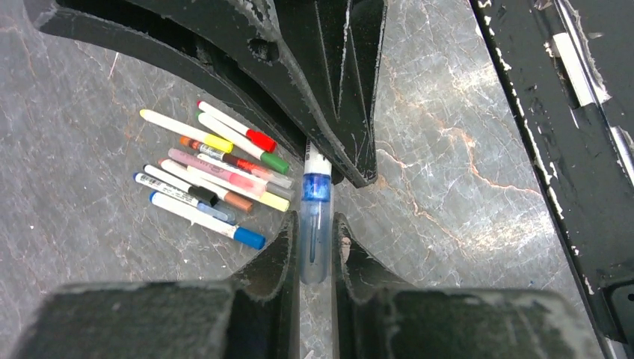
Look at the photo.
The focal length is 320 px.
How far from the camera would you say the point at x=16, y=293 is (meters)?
0.416

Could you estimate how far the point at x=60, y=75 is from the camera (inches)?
16.2

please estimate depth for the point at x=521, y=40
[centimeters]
29.9

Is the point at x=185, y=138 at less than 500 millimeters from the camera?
yep

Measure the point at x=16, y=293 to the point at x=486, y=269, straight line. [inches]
22.3

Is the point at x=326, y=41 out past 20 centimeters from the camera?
nope

